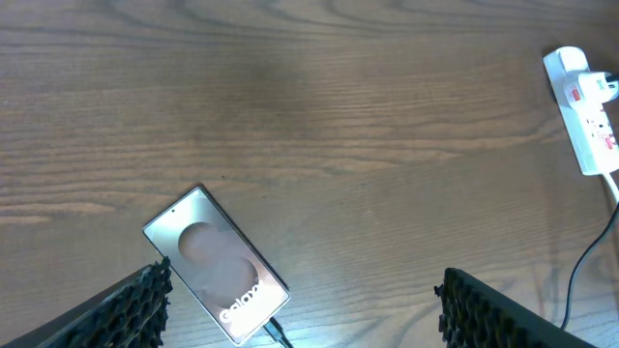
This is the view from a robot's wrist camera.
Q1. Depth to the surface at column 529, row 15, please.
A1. 53.3 centimetres.

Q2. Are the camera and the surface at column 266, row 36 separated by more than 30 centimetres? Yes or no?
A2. Yes.

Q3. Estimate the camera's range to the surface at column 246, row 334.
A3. 33.8 centimetres.

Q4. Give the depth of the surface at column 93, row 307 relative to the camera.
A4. 6.8 centimetres.

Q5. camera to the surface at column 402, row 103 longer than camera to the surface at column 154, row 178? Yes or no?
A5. Yes.

